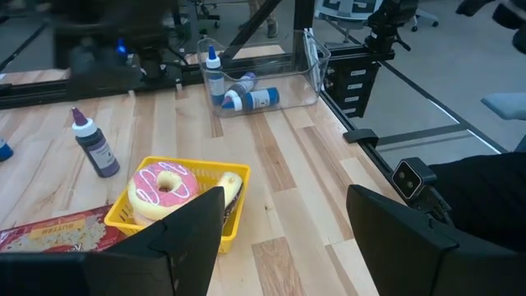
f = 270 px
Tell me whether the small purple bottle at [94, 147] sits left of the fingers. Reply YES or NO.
YES
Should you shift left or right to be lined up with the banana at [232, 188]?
The banana at [232, 188] is positioned to the gripper's left.
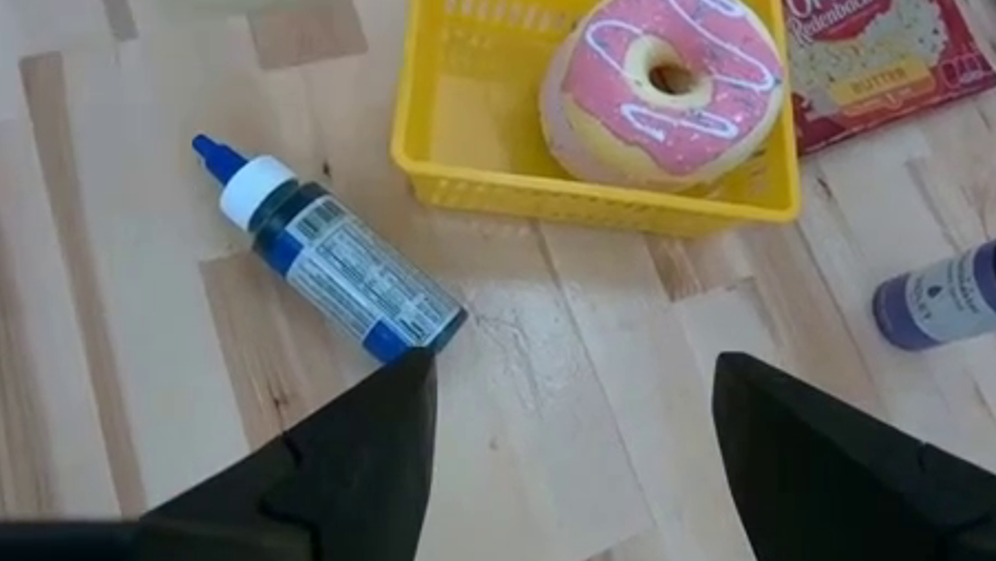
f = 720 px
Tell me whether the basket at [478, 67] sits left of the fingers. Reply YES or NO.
YES
